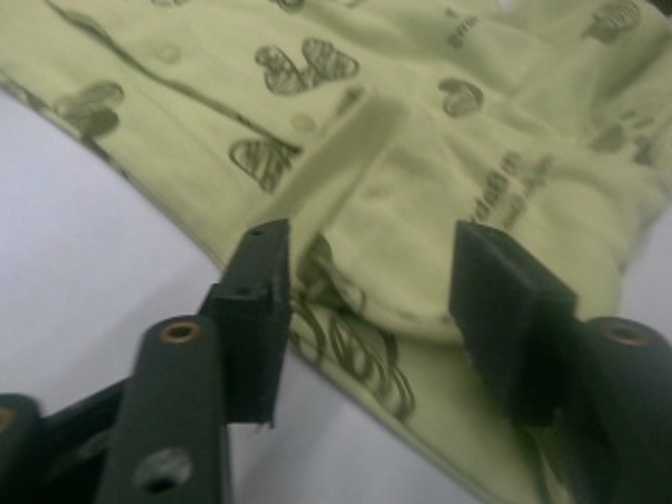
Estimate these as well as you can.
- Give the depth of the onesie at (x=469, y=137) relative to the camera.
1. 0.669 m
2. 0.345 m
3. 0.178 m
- 3.
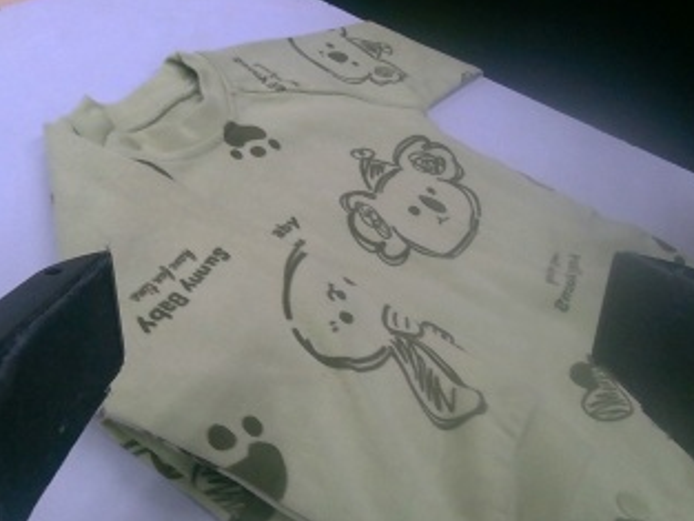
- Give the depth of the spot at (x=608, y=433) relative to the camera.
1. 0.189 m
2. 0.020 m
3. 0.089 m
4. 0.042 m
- 1.
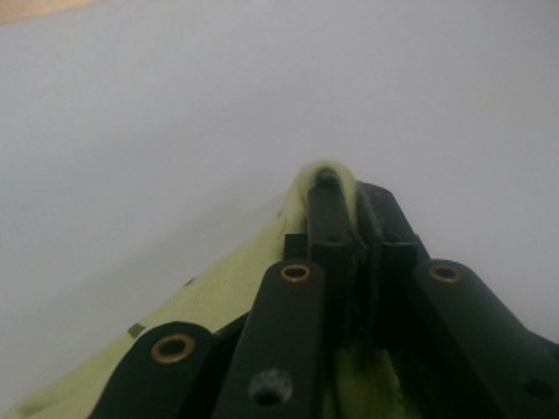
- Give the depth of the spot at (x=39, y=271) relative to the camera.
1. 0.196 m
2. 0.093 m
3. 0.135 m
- 3.
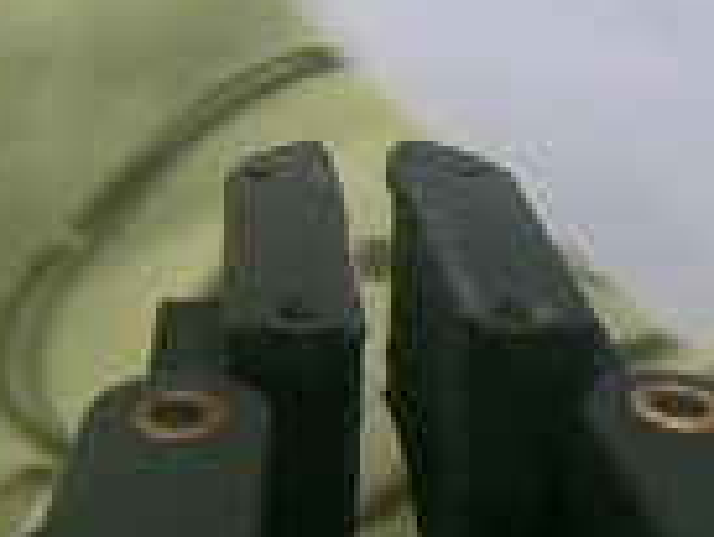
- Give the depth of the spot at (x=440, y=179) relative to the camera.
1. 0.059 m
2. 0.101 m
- 2.
